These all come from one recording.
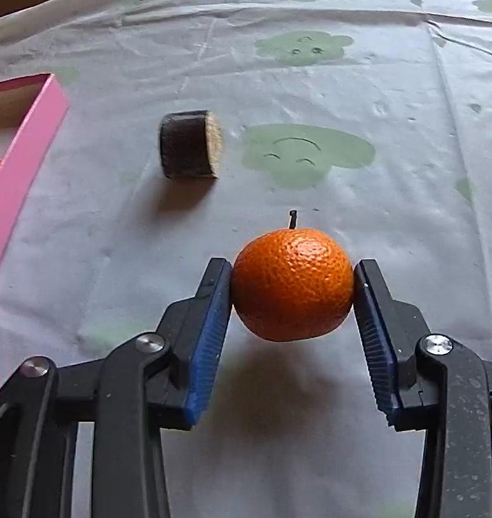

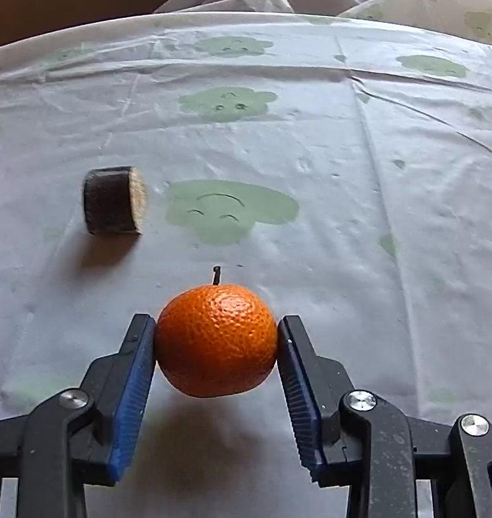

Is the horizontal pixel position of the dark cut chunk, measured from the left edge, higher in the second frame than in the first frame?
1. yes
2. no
2.
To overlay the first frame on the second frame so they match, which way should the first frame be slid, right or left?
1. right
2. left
2.
